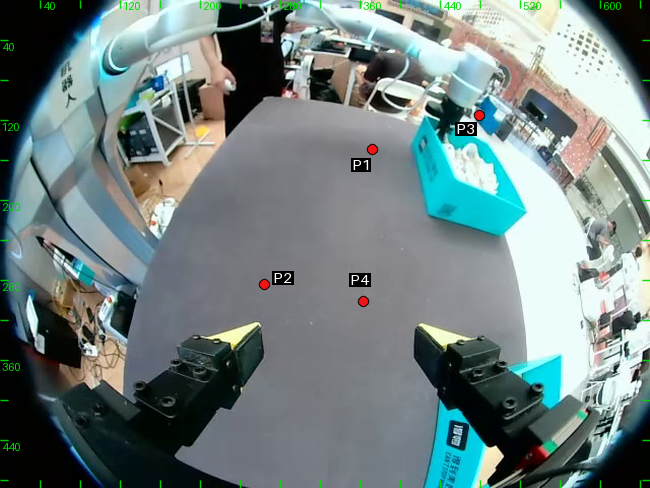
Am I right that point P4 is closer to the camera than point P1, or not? Yes.
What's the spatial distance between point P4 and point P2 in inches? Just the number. 7.3
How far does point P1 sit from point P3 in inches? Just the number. 196.0
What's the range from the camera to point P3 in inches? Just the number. 133.6
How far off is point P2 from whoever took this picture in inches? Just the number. 14.7
